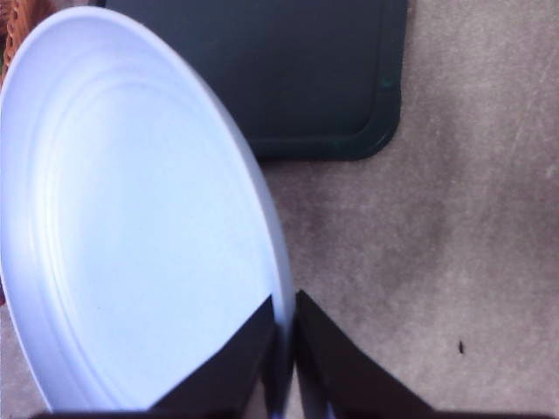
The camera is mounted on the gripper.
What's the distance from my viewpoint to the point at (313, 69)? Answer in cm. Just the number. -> 23.1
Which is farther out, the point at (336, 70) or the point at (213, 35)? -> point at (213, 35)
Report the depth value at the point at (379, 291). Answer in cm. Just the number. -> 20.1
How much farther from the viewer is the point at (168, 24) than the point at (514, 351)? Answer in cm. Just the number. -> 11.9
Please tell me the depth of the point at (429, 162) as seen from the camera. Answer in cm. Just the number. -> 19.9
